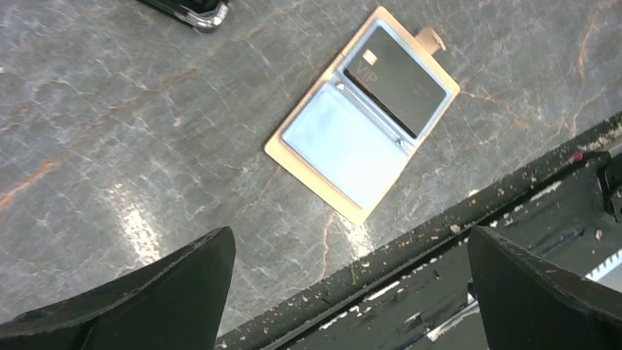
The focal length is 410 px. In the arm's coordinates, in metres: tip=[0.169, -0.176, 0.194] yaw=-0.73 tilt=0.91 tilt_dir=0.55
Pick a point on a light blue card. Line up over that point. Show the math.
Light blue card: pixel (344, 144)
Where the gripper would land: (273, 205)
Offset right in the image: about 0.056 m
Offset up in the image: about 0.049 m
Image right, in the arm's axes = (cos(yaw), sin(yaw)) = (cos(-0.73), sin(-0.73)) = (0.745, -0.667)
Image up, in the arm's axes = (-sin(yaw), cos(yaw)) = (0.667, 0.745)
Move = offset right * image right + offset up * image up = 0.056 * (0.745, -0.667) + 0.049 * (0.667, 0.745) = (0.074, -0.001) m
Goal = tip + move = (0.169, -0.176) + (0.074, -0.001) = (0.243, -0.177) m
Distance to move = sqrt(0.074^2 + (-0.001)^2) = 0.074 m
Lined up already (within 0.02 m)? 0.074 >= 0.02, so no
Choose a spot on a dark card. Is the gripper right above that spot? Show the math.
Dark card: pixel (395, 80)
Where the gripper would land: (273, 205)
Offset right in the image: about 0.101 m
Offset up in the image: about 0.103 m
Image right, in the arm's axes = (cos(yaw), sin(yaw)) = (cos(-0.73), sin(-0.73)) = (0.745, -0.667)
Image up, in the arm's axes = (-sin(yaw), cos(yaw)) = (0.667, 0.745)
Move = offset right * image right + offset up * image up = 0.101 * (0.745, -0.667) + 0.103 * (0.667, 0.745) = (0.144, 0.009) m
Goal = tip + move = (0.169, -0.176) + (0.144, 0.009) = (0.313, -0.167) m
Distance to move = sqrt(0.144^2 + 0.009^2) = 0.144 m
Lined up (within 0.02 m)? 0.144 >= 0.02, so no
